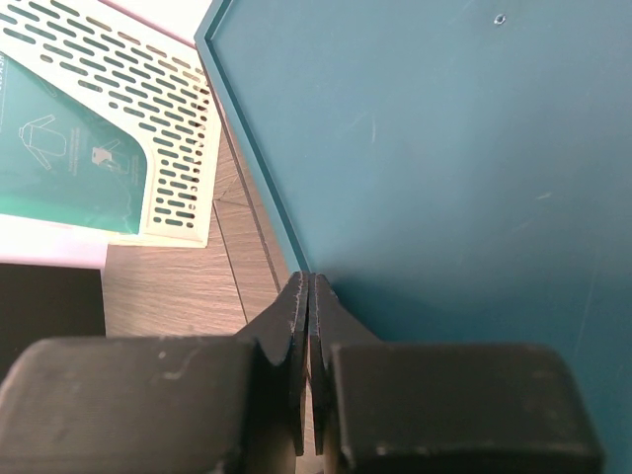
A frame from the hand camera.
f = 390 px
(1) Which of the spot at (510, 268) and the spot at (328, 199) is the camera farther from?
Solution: the spot at (328, 199)
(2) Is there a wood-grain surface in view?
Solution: Yes, a brown wood-grain surface shows between the other objects.
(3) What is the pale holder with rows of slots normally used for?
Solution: It is normally used for keeping files, papers or magazines upright and tidy.
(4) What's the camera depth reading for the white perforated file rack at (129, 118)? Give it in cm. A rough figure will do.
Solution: 43 cm
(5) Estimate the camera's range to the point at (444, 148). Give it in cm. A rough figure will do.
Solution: 12 cm
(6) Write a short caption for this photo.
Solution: Gripper over a blue-teal panel beside a slotted holder
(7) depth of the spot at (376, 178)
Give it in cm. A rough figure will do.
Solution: 13 cm
